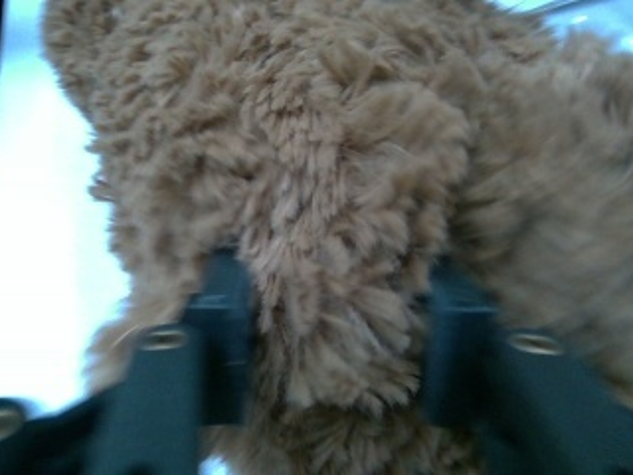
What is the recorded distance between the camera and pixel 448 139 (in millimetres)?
91

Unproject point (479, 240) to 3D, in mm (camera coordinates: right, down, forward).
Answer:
(35, 1, 96)

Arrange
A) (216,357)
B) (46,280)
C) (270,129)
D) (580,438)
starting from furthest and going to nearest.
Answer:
(46,280)
(270,129)
(216,357)
(580,438)

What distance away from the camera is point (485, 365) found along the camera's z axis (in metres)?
0.075

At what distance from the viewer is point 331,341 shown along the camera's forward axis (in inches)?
3.21

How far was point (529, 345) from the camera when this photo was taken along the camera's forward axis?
7.0 centimetres

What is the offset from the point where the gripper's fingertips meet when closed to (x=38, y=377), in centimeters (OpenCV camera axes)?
(-10.9, 4.9, 4.8)

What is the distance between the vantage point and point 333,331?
0.081 m

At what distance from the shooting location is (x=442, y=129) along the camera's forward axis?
91 millimetres

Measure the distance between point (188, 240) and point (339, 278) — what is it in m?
0.035

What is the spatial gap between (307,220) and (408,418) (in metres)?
0.045

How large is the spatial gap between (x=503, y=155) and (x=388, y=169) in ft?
0.086

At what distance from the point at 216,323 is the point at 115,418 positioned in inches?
0.93

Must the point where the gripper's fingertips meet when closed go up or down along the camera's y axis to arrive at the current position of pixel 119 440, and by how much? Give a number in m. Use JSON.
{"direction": "down", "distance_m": 0.017}

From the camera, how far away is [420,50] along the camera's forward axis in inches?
3.95

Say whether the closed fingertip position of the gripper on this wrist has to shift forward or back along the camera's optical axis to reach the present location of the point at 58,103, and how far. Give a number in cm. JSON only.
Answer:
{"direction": "forward", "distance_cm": 15.3}

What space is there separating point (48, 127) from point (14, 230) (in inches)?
3.19

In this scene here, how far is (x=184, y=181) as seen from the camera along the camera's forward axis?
9.6cm

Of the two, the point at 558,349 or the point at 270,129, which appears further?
the point at 270,129

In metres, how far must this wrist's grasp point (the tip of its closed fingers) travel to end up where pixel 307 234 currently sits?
0.028

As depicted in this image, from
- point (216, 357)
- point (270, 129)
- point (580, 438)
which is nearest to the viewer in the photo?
point (580, 438)

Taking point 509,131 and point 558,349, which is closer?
point 558,349

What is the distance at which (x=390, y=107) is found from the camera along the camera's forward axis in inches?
3.66

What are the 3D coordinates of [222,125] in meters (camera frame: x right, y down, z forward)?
(-0.022, -0.026, 0.097)

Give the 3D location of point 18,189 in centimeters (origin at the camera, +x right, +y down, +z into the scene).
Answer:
(-16.4, -2.7, 22.2)

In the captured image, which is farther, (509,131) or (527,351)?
(509,131)
